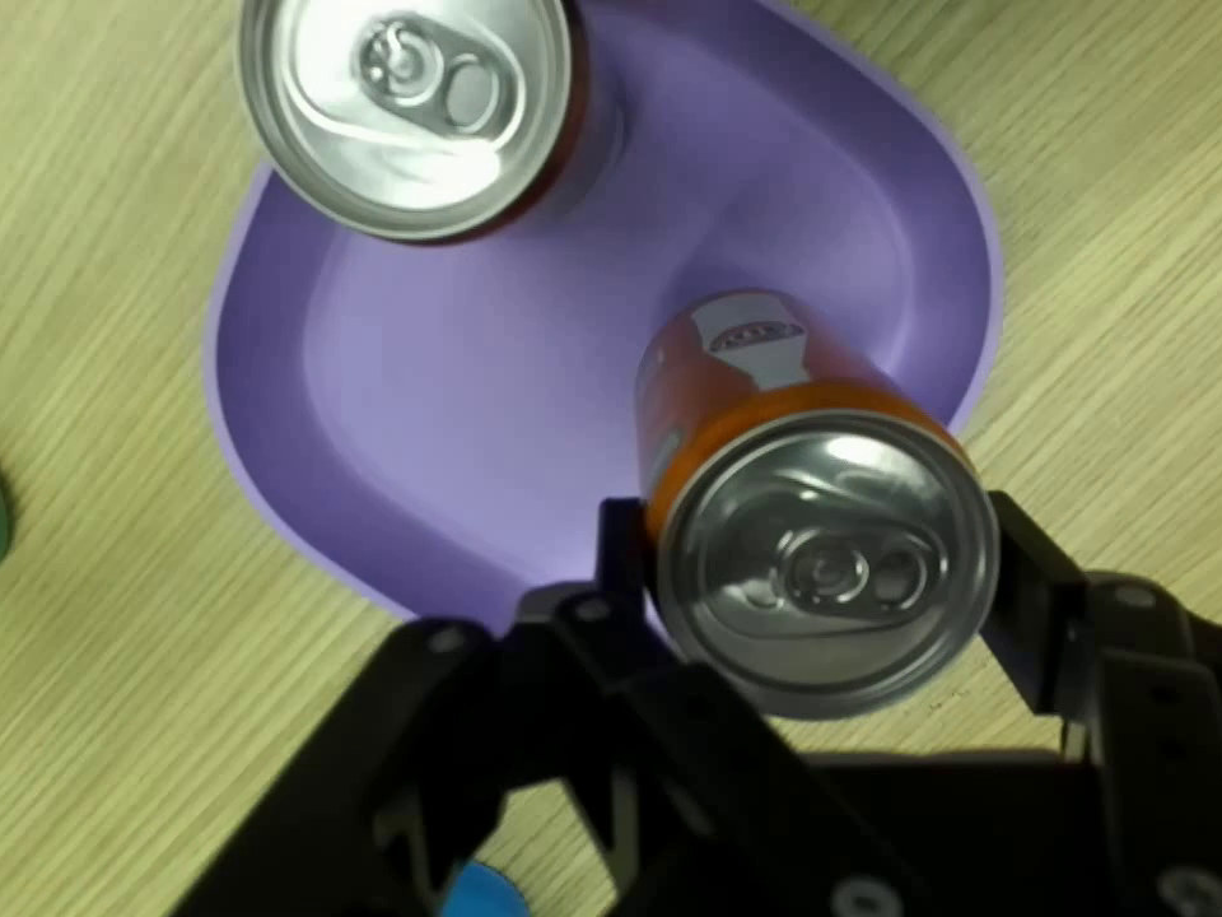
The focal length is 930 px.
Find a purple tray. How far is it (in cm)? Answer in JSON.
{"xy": [419, 367], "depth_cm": 27.3}
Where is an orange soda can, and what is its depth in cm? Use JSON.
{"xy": [821, 511], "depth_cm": 14.6}
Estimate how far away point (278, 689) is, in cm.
30.5
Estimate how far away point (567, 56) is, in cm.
14.5
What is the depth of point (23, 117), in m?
0.260
